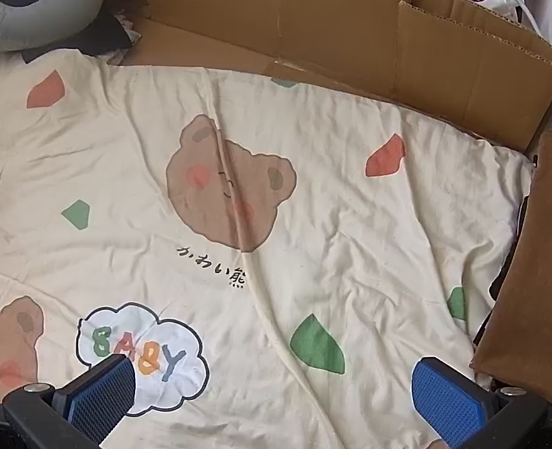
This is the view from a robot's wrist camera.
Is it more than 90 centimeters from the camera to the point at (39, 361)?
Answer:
No.
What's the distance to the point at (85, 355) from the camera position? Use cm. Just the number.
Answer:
54.7
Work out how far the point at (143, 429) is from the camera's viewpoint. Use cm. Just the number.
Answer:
50.3
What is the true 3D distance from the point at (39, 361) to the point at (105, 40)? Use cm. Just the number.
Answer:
56.2
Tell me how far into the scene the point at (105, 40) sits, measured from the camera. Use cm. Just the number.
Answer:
78.8
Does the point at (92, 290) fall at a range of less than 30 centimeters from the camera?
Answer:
No.
